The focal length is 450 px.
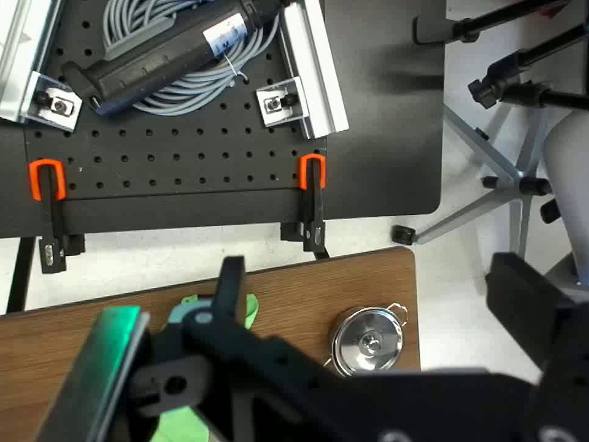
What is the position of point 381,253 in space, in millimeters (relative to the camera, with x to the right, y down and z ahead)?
(114, 42, 592)

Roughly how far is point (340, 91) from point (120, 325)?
0.434 meters

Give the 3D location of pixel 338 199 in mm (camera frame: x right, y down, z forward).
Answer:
(51, -24, 518)

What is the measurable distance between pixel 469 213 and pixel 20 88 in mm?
1021

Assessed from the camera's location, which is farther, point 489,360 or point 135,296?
point 489,360

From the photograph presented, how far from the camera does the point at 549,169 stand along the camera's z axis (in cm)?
71.6

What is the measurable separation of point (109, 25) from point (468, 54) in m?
1.082

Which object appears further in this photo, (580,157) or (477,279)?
(477,279)

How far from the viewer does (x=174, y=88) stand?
0.439 metres

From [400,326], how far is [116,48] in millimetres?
442

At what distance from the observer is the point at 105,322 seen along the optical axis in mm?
109

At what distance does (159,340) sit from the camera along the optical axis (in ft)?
0.374

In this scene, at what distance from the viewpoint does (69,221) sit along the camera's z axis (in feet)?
1.488

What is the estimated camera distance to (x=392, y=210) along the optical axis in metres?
0.538

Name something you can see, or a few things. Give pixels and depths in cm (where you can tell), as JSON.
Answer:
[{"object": "desk", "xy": [24, 344], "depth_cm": 50.7}, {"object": "cloth", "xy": [180, 425]}, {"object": "pot", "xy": [371, 341], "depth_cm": 55.6}]

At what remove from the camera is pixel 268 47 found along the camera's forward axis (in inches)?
18.16

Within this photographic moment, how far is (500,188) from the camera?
1089 mm

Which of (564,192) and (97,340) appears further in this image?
(564,192)
